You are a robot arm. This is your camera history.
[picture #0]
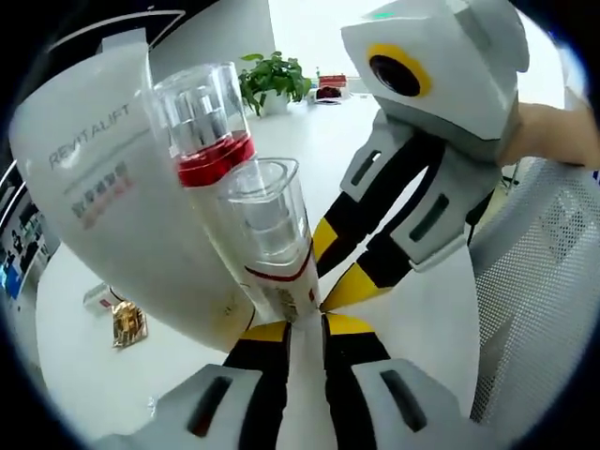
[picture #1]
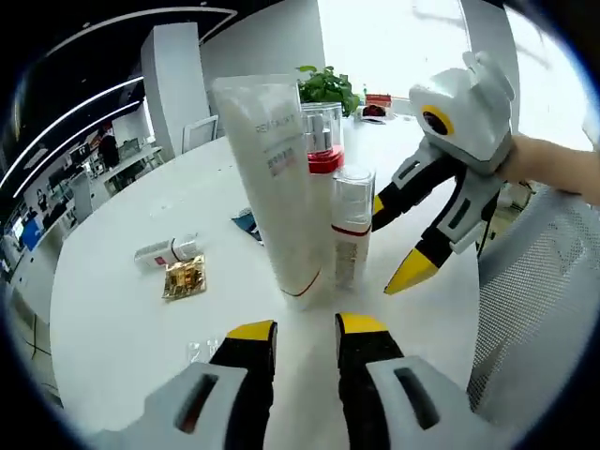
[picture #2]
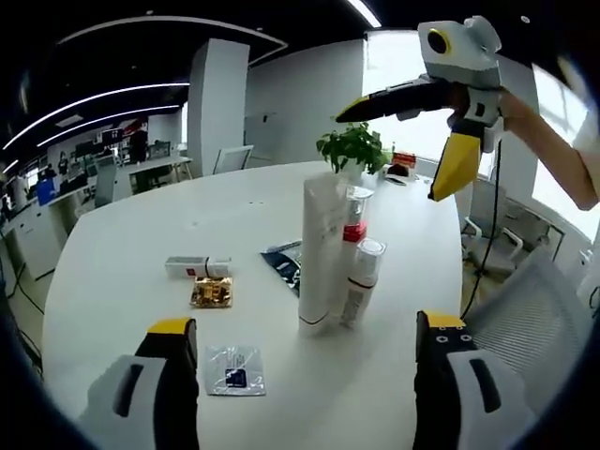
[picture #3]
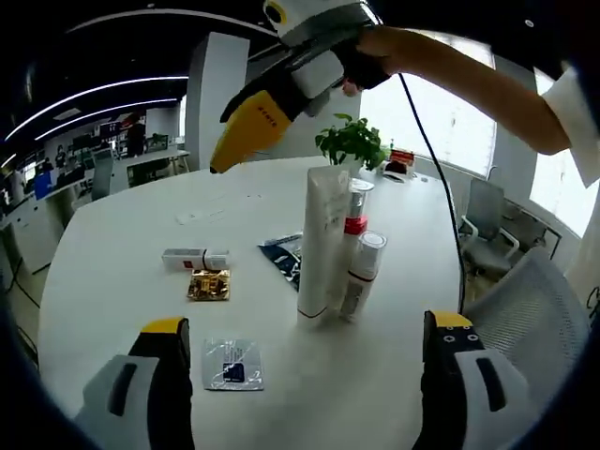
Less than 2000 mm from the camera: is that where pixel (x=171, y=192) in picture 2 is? Yes
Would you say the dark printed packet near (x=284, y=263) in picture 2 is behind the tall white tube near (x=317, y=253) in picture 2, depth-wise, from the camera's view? Yes
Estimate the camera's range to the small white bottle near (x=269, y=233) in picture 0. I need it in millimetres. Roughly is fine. It's roughly 67 mm from the lens.
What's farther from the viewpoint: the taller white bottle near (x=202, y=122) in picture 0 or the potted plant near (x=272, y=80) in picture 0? the potted plant
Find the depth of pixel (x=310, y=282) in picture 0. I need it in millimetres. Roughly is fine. Maybe 96 mm.
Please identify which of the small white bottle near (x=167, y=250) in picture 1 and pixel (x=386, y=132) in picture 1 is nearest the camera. The small white bottle near (x=167, y=250) in picture 1 is in front.
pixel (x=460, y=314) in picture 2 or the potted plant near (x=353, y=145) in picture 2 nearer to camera The nearer one is pixel (x=460, y=314) in picture 2.
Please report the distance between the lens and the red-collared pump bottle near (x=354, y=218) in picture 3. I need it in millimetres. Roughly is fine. Close to 197 mm.
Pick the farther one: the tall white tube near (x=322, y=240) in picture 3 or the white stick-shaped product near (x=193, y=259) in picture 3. I'd go with the white stick-shaped product.
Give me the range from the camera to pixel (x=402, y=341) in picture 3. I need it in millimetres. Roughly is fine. 198 mm.
